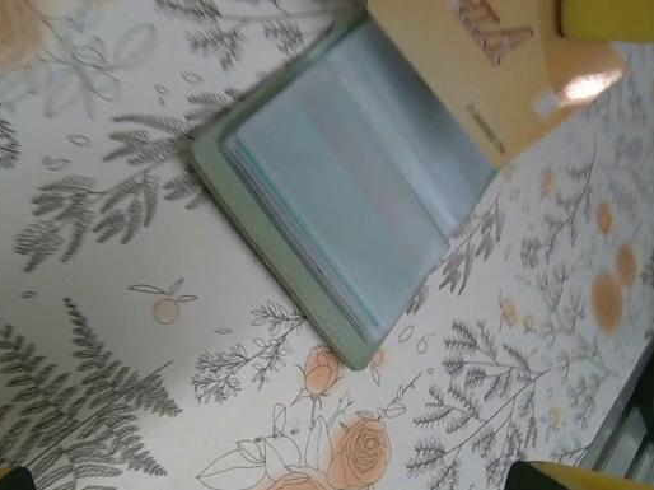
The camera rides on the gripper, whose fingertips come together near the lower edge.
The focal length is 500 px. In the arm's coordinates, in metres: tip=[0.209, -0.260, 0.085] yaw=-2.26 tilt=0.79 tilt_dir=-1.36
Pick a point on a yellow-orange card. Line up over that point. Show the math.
Yellow-orange card: pixel (448, 59)
Going straight down, the gripper lands at: (149, 446)
Gap right in the picture ~ 0.101 m
Gap up in the picture ~ 0.139 m
Picture right, in the arm's axes = (cos(yaw), sin(yaw)) = (cos(-2.26), sin(-2.26)) = (-0.636, -0.772)
Picture up, in the arm's axes = (-sin(yaw), cos(yaw)) = (0.772, -0.636)
Move = gap right * picture right + gap up * picture up = 0.101 * (-0.636, -0.772) + 0.139 * (0.772, -0.636) = (0.043, -0.166) m
New position = tip + move = (0.209, -0.260) + (0.043, -0.166) = (0.252, -0.426) m
Length of the move = sqrt(0.043**2 + (-0.166)**2) = 0.171 m
Lined up before the move (within 0.02 m)? 0.171 >= 0.02, so no
